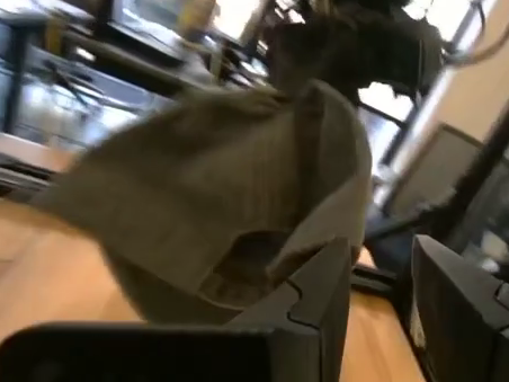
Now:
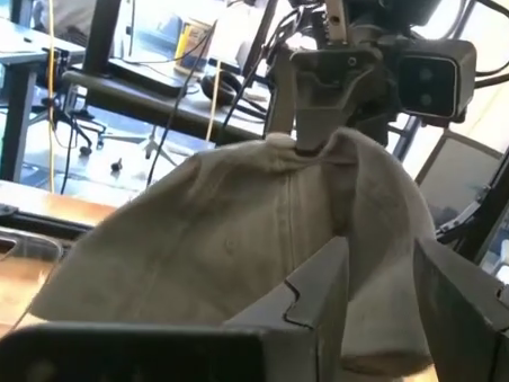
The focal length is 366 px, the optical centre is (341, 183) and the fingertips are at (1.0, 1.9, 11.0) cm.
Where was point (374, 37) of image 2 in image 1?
[353, 12]
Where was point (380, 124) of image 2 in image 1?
[355, 88]
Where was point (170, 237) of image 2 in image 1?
[160, 162]
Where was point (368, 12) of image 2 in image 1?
out of view
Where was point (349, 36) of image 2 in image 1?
[331, 10]
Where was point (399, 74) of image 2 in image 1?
[374, 47]
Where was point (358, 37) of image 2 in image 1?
[339, 11]
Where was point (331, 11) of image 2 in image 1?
out of view
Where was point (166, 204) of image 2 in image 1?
[158, 134]
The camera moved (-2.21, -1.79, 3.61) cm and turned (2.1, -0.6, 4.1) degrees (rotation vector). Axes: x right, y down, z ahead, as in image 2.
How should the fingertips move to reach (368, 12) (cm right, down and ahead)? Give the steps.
In image 1: out of view, so can't triangulate
Depth by eye ≈ 23.7 cm
Right of the camera = (x - centre x) · depth / focal length = (368 - 341) · 23.7 / 366 = 1.7 cm
Down from the camera = (y - centre y) · depth / focal length = (12 - 183) · 23.7 / 366 = -11.1 cm
From the fingertips = (right, down, depth) - fingertips = (1.7, -11.1, 23.7) - (1.0, 1.9, 11.0) = (0.7, -13.0, 12.7) cm
Between the fingers? no
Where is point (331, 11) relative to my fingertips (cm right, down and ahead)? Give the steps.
In image 1: out of view, so can't triangulate
Depth by eye ≈ 22.6 cm
Right of the camera = (x - centre x) · depth / focal length = (331 - 341) · 22.6 / 366 = -0.6 cm
Down from the camera = (y - centre y) · depth / focal length = (11 - 183) · 22.6 / 366 = -10.6 cm
From the fingertips = (right, down, depth) - fingertips = (-0.6, -10.6, 22.6) - (1.0, 1.9, 11.0) = (-1.6, -12.5, 11.6) cm
Between the fingers? no
